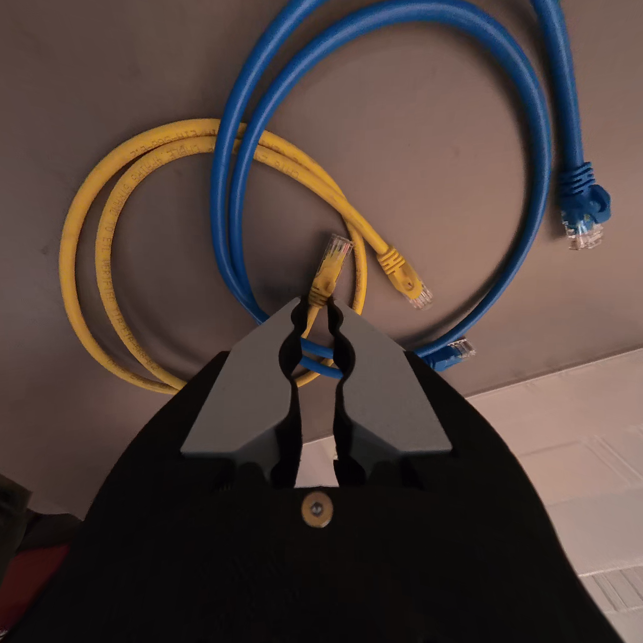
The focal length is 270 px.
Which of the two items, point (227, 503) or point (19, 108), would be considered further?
point (19, 108)

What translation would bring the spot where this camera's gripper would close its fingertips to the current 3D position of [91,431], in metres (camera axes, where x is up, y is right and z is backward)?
(-0.093, -0.169, -0.046)

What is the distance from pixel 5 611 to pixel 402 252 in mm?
1879

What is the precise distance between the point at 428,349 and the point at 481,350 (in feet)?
0.144

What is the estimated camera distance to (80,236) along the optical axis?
5.24 inches

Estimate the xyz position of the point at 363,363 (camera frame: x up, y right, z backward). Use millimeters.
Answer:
(-14, 14, -91)

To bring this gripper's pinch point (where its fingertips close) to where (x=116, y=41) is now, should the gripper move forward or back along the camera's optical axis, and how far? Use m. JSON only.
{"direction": "back", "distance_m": 0.054}

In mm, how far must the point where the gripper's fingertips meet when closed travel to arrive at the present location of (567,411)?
164

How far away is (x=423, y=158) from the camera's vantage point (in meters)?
0.123

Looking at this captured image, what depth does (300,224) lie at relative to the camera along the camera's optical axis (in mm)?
135

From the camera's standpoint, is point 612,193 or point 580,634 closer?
point 580,634

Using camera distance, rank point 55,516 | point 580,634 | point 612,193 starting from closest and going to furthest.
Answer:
1. point 580,634
2. point 612,193
3. point 55,516

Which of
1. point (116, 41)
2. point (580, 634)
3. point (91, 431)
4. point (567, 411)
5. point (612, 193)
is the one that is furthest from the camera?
point (91, 431)

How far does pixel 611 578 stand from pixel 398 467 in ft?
1.139

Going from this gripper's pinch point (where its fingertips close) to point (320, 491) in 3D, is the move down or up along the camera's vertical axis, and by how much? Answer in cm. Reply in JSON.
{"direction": "down", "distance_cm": 4.5}

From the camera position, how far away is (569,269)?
0.502ft

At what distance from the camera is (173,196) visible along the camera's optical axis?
12.6cm

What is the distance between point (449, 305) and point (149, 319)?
0.583 feet

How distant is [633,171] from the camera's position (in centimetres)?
12.9

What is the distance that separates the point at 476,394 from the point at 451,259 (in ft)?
0.365

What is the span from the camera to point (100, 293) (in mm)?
137

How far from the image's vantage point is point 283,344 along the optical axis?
0.329 ft

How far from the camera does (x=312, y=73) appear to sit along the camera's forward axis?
107mm

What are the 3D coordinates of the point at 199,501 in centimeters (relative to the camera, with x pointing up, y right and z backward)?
(-3.4, -2.3, -5.2)

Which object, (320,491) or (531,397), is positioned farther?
(531,397)

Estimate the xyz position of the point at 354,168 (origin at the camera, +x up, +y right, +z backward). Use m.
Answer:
(0.070, 0.015, -0.124)

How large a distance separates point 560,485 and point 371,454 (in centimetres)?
13.0
